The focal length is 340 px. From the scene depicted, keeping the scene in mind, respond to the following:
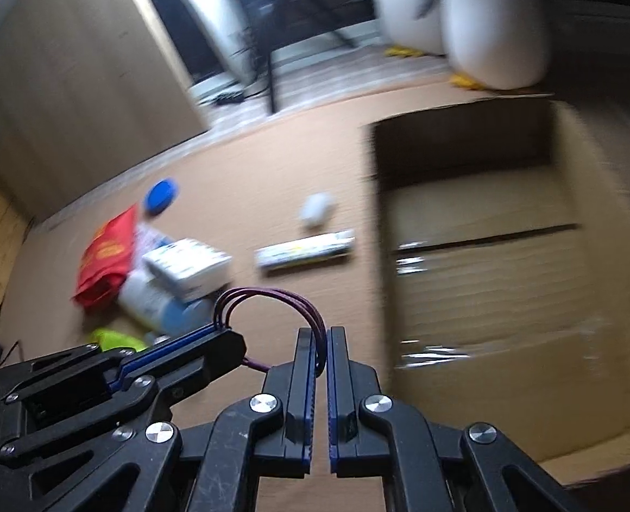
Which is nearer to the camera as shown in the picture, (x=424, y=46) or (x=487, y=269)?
(x=487, y=269)

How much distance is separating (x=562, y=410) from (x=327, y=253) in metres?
0.210

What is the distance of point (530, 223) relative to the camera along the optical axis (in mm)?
218

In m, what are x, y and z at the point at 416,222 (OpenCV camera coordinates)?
(0.079, -0.026, 0.255)

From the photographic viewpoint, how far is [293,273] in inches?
11.07

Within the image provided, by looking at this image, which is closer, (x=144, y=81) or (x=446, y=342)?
(x=446, y=342)

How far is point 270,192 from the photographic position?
0.343m

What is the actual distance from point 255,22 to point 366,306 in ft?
1.315

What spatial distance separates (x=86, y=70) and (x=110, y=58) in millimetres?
55

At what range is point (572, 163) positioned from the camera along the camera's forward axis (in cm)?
19.4

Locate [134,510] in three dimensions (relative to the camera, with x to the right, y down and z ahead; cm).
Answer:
(-3.3, 4.7, 4.2)

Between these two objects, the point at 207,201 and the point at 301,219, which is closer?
the point at 301,219

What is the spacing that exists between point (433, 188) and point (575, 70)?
0.298 m

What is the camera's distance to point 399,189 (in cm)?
27.4

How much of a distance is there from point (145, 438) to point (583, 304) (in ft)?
0.816

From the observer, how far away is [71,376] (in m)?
0.105

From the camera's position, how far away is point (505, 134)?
233 mm

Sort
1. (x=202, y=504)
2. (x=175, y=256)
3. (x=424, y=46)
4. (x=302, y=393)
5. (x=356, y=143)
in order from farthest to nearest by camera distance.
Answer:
(x=424, y=46) → (x=356, y=143) → (x=175, y=256) → (x=302, y=393) → (x=202, y=504)

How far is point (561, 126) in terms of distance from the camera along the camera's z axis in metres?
0.198

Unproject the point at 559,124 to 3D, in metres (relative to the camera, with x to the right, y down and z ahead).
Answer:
(0.193, -0.103, 0.199)

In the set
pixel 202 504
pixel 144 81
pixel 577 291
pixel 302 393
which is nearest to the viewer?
pixel 202 504

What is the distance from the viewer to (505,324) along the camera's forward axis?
0.193 meters

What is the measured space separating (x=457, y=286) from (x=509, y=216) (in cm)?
7.3
